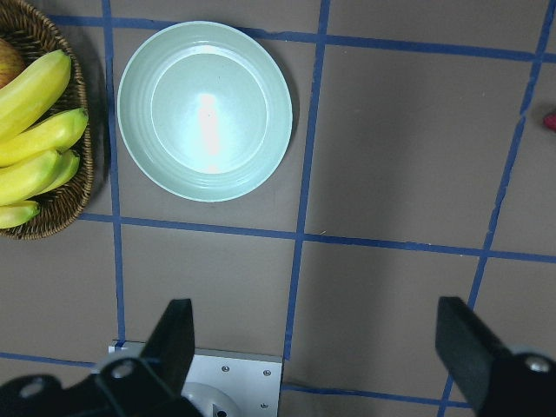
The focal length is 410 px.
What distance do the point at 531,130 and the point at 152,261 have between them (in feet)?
1.602

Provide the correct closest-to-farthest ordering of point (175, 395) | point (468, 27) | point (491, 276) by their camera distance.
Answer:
point (175, 395)
point (468, 27)
point (491, 276)

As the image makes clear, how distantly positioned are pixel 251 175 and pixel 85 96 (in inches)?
7.79

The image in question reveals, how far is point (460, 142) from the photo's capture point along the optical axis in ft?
1.539

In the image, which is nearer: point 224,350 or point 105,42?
point 105,42

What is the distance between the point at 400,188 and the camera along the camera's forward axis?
1.609 feet

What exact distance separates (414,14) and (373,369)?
18.12 inches

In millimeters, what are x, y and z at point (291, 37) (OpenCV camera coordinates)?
(7, -184, 441)

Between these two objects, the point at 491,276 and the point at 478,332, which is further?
the point at 491,276

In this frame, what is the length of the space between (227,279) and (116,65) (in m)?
0.292

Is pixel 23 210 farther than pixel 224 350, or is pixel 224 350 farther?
pixel 224 350

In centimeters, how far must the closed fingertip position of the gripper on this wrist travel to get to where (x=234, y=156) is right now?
34.2

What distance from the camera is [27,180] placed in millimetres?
421

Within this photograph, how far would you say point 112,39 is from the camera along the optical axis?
1.477 ft

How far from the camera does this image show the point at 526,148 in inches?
18.44

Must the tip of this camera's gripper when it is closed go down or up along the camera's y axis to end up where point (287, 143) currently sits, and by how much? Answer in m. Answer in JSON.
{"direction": "up", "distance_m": 0.109}

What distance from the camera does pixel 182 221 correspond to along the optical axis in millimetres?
516

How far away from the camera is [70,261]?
54.2cm

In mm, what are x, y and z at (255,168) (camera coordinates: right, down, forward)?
(-34, -45, 473)

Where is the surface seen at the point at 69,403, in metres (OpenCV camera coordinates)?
(-0.051, 0.046, 0.095)

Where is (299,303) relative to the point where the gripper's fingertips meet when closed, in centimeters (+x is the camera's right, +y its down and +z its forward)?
(0.8, 9.1, 38.9)

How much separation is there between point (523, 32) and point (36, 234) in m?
0.600

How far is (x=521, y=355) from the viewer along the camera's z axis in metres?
0.103

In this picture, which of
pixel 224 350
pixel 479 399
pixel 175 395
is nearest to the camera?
pixel 175 395

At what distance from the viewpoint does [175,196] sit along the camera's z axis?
50.5cm

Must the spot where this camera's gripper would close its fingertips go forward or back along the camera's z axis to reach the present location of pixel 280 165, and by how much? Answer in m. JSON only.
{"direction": "forward", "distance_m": 0.328}

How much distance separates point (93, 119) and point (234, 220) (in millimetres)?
205
